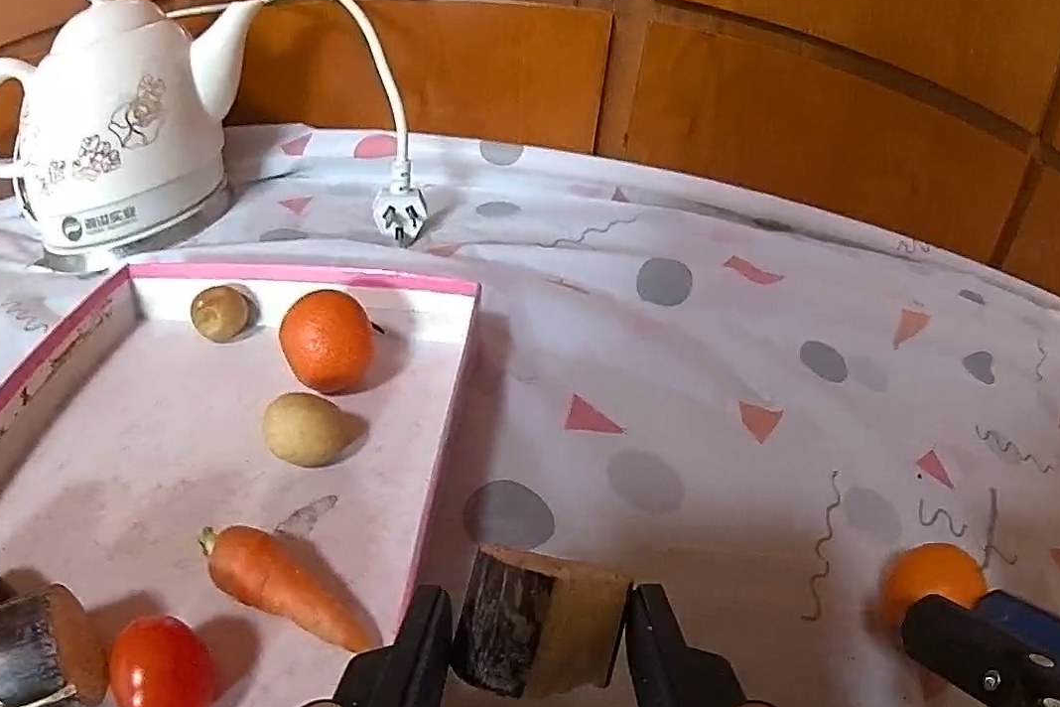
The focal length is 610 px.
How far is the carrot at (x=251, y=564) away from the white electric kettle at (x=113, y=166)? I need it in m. about 0.288 meters
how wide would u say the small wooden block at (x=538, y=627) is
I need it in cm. about 2.9 centimeters
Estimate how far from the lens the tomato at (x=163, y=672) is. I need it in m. about 0.118 meters
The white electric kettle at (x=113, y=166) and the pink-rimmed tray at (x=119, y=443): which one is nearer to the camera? the pink-rimmed tray
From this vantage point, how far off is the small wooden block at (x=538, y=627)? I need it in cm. about 10.3 centimeters
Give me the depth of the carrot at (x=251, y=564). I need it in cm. about 14.9 centimeters
